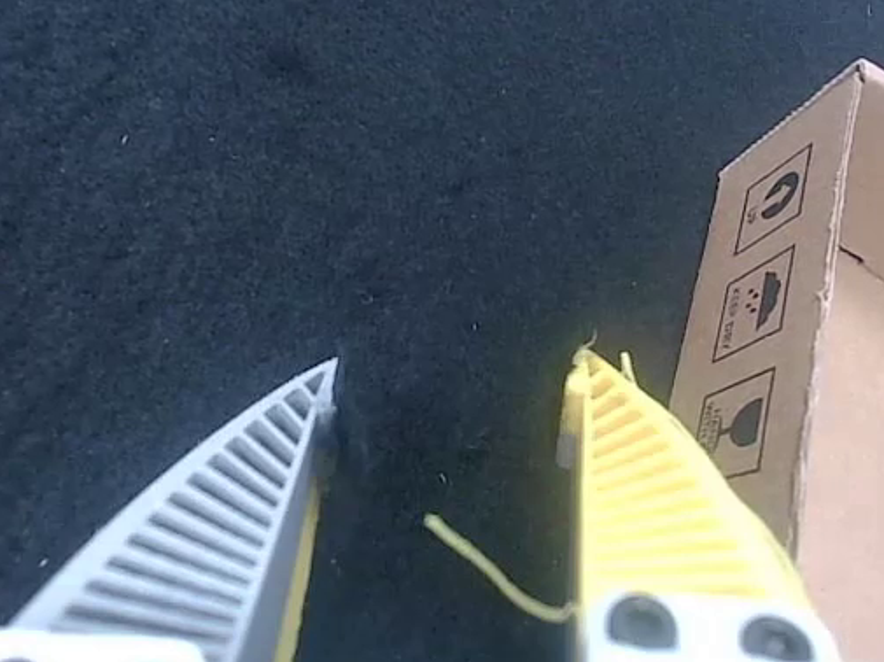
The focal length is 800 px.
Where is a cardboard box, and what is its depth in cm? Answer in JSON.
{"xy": [848, 377], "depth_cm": 20.1}
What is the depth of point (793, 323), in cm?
15.2
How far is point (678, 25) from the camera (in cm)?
25.7
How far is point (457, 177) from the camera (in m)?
0.20
